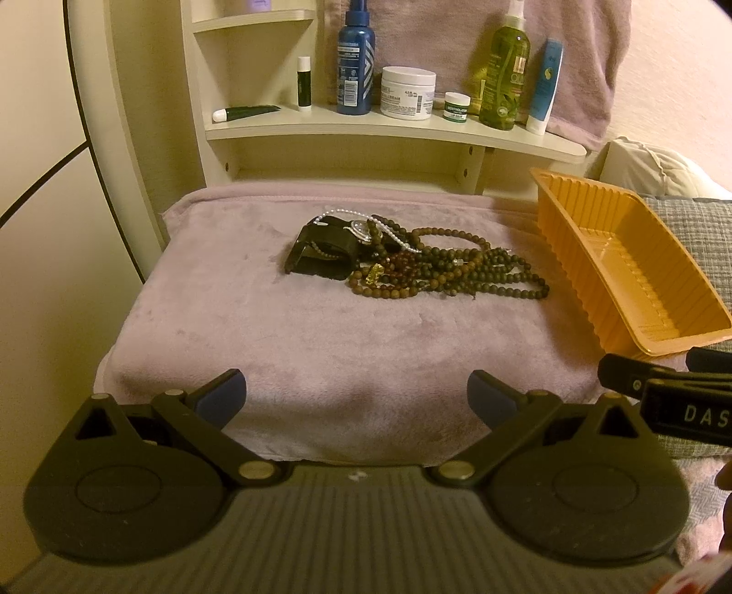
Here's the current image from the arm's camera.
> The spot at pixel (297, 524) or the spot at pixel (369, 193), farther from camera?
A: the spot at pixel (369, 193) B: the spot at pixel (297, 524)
A
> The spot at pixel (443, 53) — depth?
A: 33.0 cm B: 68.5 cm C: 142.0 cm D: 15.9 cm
A
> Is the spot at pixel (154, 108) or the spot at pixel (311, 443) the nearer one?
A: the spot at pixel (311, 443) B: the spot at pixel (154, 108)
A
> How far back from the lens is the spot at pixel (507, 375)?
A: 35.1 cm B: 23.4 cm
B
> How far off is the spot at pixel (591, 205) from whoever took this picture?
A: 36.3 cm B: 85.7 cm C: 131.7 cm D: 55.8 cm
A
